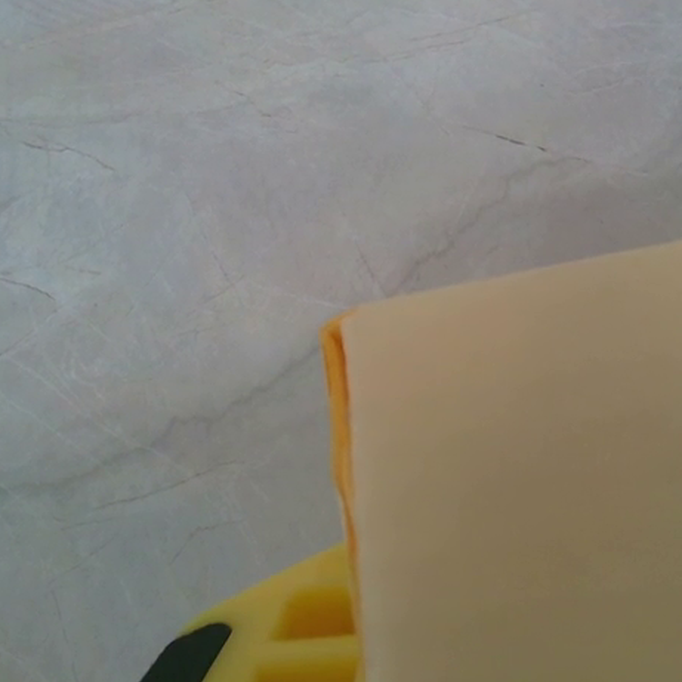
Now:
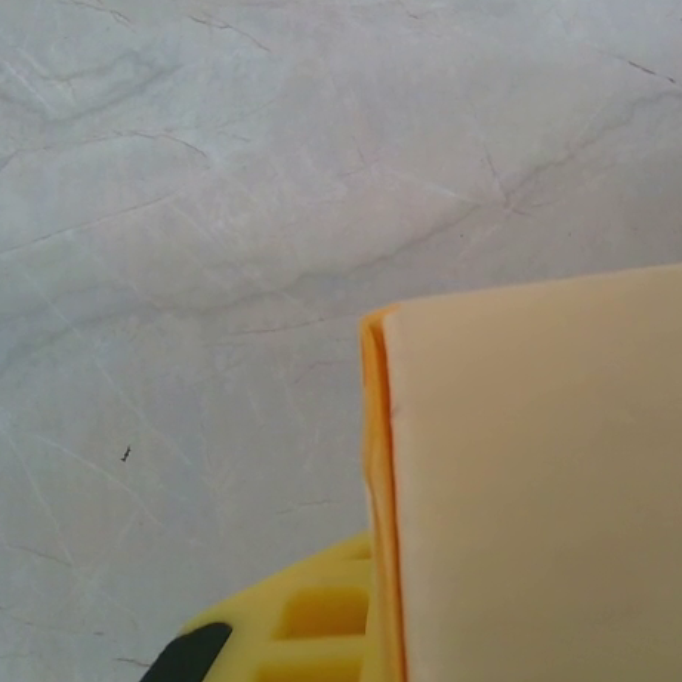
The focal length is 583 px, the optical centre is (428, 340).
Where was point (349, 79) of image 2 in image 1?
[204, 190]
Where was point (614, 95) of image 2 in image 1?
[486, 171]
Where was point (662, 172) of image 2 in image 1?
[549, 248]
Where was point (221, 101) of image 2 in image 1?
[64, 232]
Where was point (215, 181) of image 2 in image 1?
[63, 325]
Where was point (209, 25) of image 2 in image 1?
[46, 150]
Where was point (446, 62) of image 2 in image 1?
[305, 159]
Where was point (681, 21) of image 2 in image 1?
[541, 87]
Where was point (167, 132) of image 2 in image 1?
[5, 275]
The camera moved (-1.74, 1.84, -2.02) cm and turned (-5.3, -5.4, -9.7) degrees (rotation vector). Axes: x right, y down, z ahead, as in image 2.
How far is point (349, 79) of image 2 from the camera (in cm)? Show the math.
In image 1: (204, 190)
Lens distortion: small
Corrected for the turn = (204, 190) rotated by (5.3, 5.4, 9.7) degrees = (292, 105)
Disparity in x = 292 - 349 = -57 px
Pixels from centre = 292 - 428 = -136 px
Depth = (focal length * move right - pixels from centre * move ahead) / disparity = (583 * (-1.74) - (-136) * (-2.02)) / (-57) = (-1014.42 - 274.72) / (-57) = -1289.14 / (-57) = 22.6 cm
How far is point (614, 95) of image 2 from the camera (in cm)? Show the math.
In image 1: (486, 171)
Lens distortion: small
Corrected for the turn = (486, 171) rotated by (5.3, 5.4, 9.7) degrees = (579, 125)
Disparity in x = 579 - 614 = -35 px
Pixels from centre = 579 - 428 = 151 px
Depth = (focal length * move right - pixels from centre * move ahead) / disparity = (583 * (-1.74) - 151 * (-2.02)) / (-35) = (-1014.42 - (-305.02)) / (-35) = -709.4 / (-35) = 20.3 cm
